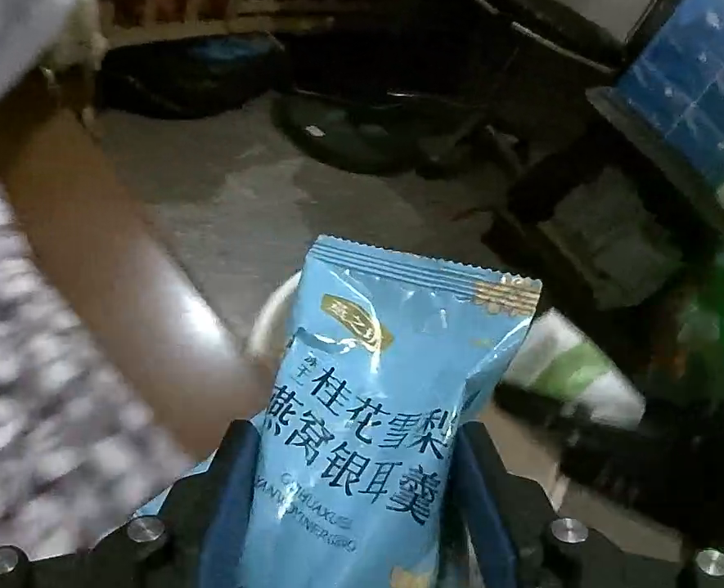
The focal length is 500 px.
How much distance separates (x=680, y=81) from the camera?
2.313ft

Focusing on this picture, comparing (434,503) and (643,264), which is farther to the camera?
(643,264)

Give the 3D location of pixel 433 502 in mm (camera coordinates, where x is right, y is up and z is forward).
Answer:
(16, -45, 103)

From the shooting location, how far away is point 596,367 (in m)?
0.233

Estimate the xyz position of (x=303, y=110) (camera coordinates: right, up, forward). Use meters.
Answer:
(-0.133, 0.426, 1.114)

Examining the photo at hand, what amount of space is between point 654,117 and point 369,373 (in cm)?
89.5

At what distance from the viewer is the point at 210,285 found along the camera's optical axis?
0.789 m

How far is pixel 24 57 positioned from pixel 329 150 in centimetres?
87.4

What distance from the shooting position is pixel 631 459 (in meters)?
0.160

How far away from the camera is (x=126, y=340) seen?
0.211 meters

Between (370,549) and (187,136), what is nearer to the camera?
(370,549)

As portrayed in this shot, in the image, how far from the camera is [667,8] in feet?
2.398

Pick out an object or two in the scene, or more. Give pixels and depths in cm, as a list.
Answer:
- blue snack packet [371,469]: 10.6 cm

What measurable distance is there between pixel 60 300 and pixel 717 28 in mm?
968

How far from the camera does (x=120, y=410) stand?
0.174 meters

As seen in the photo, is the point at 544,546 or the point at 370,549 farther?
the point at 370,549

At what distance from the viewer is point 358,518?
0.328 feet

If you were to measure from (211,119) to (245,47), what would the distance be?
0.178m
